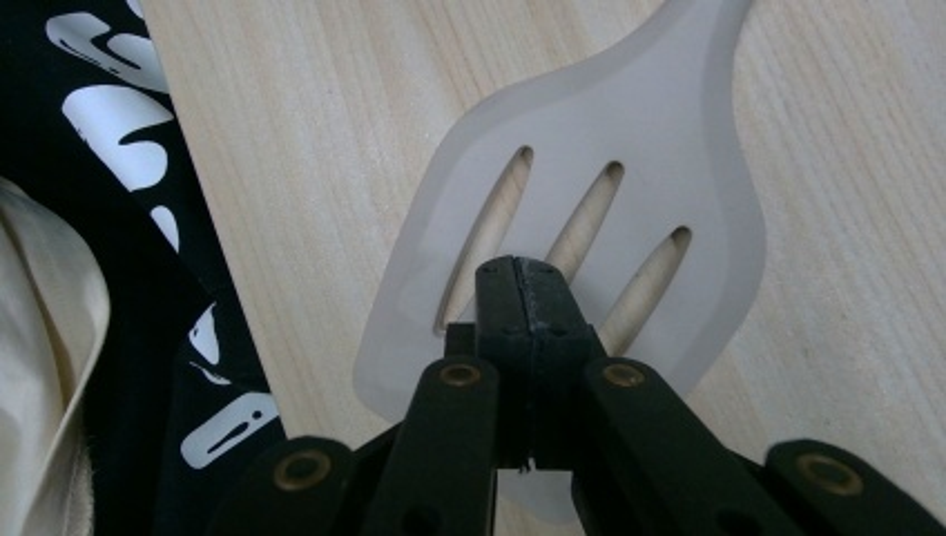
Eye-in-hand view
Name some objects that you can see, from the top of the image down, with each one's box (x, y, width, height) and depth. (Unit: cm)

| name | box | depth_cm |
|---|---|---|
| black printed fabric | [0, 0, 286, 534] | 15.1 |
| gray slotted spatula | [355, 0, 410, 420] | 11.0 |
| cream cloth | [0, 179, 109, 357] | 15.1 |

